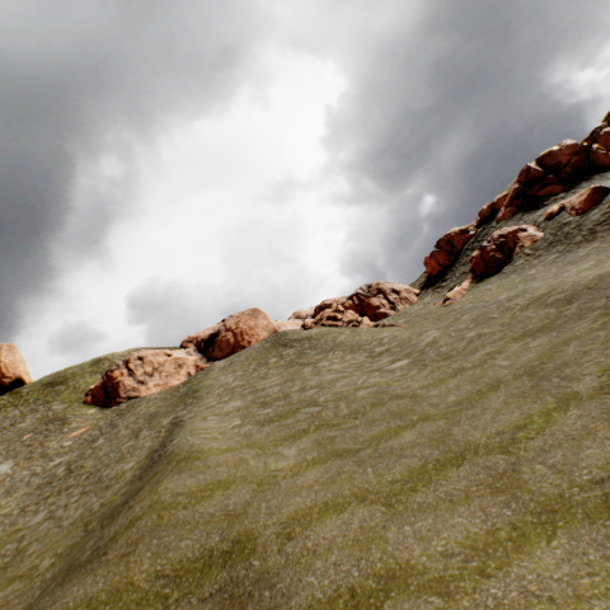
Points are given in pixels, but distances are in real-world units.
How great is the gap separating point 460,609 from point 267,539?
5080 millimetres

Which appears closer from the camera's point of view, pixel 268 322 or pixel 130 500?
pixel 130 500

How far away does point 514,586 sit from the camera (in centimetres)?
604

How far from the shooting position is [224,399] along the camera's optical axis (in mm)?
26508

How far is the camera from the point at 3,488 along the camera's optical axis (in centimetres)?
2974

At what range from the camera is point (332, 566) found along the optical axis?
26.4 feet

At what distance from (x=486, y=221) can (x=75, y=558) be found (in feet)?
151

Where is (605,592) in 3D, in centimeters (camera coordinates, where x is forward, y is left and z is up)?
(542, -390, -372)

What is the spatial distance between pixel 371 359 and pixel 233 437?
1092 centimetres

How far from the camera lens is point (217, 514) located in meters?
11.8

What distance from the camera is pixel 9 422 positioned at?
5123 cm

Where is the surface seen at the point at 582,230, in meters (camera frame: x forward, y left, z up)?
(27.36, -19.04, 5.11)

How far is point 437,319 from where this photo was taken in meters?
29.7

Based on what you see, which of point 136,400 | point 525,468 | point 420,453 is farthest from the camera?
point 136,400

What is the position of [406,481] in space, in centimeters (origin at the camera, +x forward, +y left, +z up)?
(1018, -249, -431)

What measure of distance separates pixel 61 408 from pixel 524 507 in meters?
55.0

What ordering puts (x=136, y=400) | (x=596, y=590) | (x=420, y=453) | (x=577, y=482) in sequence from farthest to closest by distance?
(x=136, y=400)
(x=420, y=453)
(x=577, y=482)
(x=596, y=590)

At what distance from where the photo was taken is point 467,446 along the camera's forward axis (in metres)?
10.6

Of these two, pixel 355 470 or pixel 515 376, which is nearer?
pixel 355 470

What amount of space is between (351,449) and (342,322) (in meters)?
26.7

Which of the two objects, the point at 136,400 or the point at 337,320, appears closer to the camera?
the point at 337,320

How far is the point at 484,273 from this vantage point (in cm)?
3551

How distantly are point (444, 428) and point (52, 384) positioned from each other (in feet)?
220
